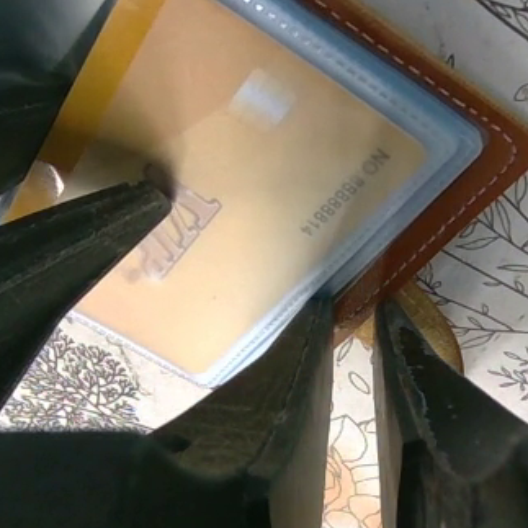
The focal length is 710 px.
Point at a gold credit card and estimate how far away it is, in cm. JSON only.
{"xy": [201, 110], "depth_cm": 12.3}
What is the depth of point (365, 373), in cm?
16.5
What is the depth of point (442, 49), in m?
0.117
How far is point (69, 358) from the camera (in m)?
0.188
